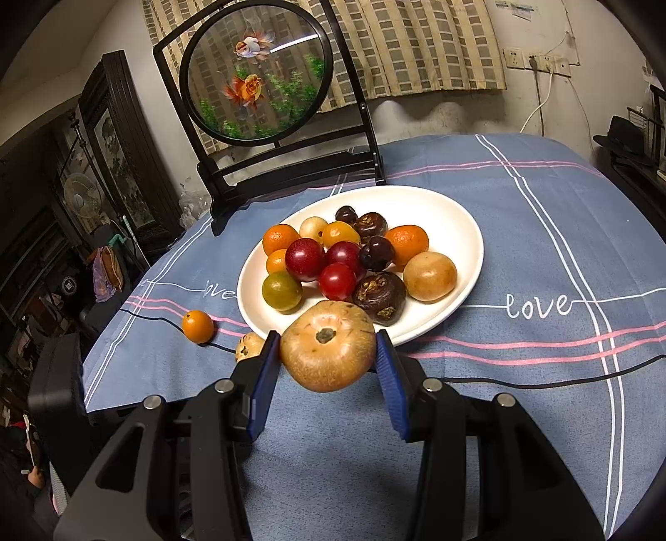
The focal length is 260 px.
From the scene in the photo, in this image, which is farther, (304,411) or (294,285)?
(294,285)

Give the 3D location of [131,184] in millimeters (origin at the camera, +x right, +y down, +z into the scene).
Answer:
(-1277, -563, 1208)

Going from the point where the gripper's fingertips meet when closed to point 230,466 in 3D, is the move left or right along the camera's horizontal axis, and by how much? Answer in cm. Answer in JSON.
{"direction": "left", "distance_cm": 2.6}

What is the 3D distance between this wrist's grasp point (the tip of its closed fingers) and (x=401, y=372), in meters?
0.050

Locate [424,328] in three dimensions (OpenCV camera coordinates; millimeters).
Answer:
(62, 37, 157)

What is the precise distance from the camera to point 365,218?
0.292 meters

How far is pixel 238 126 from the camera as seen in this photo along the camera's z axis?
410mm

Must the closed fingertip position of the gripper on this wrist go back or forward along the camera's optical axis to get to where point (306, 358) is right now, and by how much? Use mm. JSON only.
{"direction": "back", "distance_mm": 23}

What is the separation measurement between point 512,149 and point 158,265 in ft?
2.421

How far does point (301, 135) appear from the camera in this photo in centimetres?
100.7

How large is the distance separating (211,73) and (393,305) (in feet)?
1.642

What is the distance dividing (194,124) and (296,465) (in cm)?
59.3

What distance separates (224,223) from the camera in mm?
513

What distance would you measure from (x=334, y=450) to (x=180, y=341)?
228 millimetres

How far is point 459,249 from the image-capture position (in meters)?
0.225

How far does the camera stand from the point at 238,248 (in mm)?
384

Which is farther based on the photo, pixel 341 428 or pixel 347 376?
pixel 341 428

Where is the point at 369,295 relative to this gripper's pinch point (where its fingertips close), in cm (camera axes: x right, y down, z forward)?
(3.0, -1.7, 7.2)

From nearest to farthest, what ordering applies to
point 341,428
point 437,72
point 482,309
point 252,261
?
point 341,428, point 482,309, point 252,261, point 437,72

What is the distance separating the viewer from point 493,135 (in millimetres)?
419

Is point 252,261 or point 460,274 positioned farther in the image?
point 252,261

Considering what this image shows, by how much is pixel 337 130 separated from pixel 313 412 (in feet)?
1.362

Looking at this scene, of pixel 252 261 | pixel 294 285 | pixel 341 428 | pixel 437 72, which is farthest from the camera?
pixel 437 72

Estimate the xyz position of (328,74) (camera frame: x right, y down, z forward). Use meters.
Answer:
(-0.002, -0.323, 0.329)

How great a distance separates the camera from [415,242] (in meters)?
0.221

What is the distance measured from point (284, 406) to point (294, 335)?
4.23 inches

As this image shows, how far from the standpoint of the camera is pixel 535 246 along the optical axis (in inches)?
7.92
